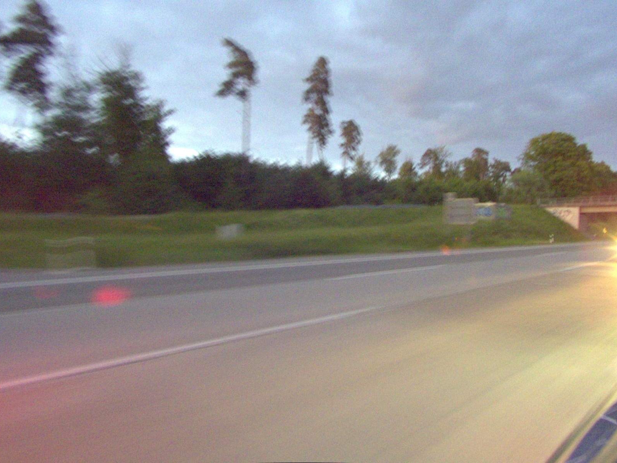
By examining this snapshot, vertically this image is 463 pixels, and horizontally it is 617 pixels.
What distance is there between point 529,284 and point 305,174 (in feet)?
162

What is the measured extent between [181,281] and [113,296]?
2.38 meters

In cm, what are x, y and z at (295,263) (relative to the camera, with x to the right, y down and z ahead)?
(-56, 133, 1658)

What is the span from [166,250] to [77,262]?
139 inches

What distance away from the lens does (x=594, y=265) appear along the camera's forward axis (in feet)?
54.2

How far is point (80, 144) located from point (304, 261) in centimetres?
3921

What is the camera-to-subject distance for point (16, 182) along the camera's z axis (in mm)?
47719

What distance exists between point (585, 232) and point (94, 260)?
74371 mm

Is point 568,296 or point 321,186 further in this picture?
point 321,186

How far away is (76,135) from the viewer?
152ft

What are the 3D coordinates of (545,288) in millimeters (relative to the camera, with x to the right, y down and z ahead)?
(6145, 1413, 10024)

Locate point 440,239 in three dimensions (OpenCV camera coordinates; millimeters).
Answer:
(11944, 685, 34806)

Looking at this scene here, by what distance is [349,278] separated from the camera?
38.2 feet

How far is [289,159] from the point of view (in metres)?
72.5

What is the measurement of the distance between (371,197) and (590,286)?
226 ft

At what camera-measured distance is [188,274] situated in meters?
12.4

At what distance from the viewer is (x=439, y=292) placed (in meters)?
9.13

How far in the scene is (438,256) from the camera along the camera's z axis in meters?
20.9

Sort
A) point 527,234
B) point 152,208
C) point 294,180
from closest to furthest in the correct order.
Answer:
point 152,208 → point 527,234 → point 294,180

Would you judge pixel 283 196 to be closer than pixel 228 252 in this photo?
No

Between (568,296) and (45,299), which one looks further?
(568,296)

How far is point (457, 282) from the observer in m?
10.8

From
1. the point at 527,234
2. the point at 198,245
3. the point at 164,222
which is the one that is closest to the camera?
the point at 198,245
